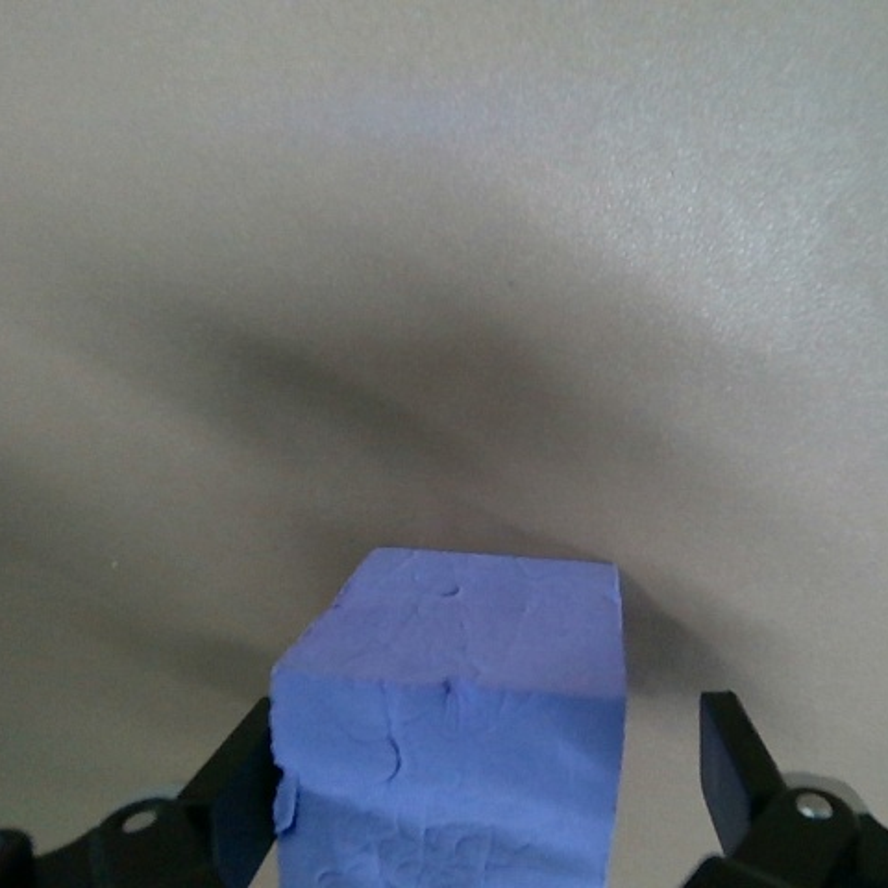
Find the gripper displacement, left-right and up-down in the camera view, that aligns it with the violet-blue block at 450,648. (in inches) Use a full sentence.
In the plane at right angles to the fingers, the tool must move to align with the violet-blue block at 450,648 by 0.3 inches to the left and 1.1 inches up.
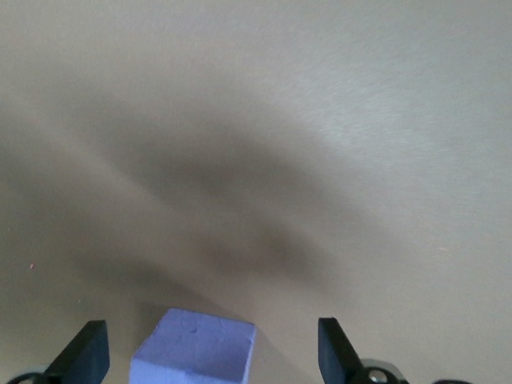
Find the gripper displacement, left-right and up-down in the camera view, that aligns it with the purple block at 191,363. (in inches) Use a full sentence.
In the plane at right angles to the fingers, the tool must move to align with the purple block at 191,363 by 0.5 inches to the left and 1.2 inches down.
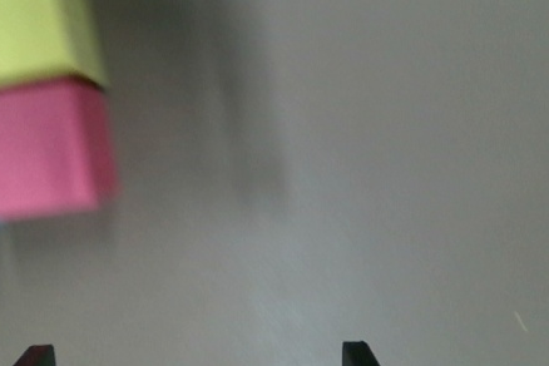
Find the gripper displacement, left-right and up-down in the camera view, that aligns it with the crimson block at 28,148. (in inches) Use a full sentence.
In the plane at right angles to the fingers, the tool must move to align with the crimson block at 28,148 by 3.5 inches to the left and 2.5 inches up.
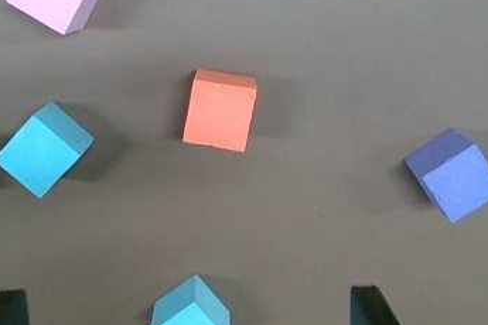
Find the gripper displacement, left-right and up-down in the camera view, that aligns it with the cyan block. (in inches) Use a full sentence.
In the plane at right angles to the fingers, the tool must move to align with the cyan block by 1.0 inches to the left and 8.6 inches down.
